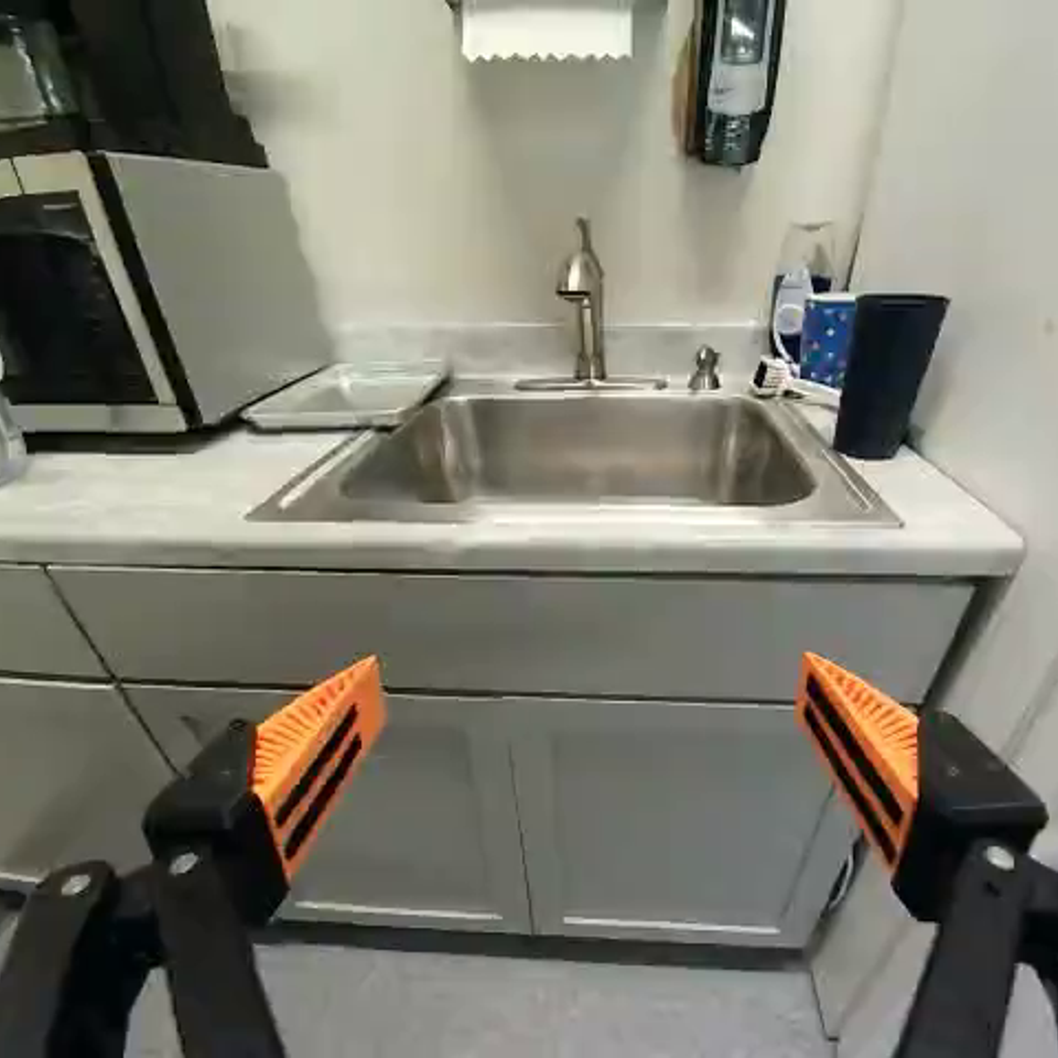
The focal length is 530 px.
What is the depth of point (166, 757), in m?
0.646
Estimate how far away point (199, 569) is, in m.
0.512
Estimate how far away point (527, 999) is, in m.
0.838
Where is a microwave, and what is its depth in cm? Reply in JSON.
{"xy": [223, 265], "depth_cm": 68.8}
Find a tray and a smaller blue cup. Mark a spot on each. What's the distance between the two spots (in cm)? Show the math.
Tray: at (349, 395), depth ≈ 84.8 cm
Smaller blue cup: at (829, 336), depth ≈ 78.3 cm
Offset in the image plane ≈ 75.1 cm
Depth offset = 84.8 - 78.3 = 6.5 cm
Distance = √(offset in the image plane² + depth offset²) = √(75.1² + 6.5²) = 75.4 cm
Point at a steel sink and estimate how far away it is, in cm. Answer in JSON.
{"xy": [589, 455], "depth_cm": 91.2}
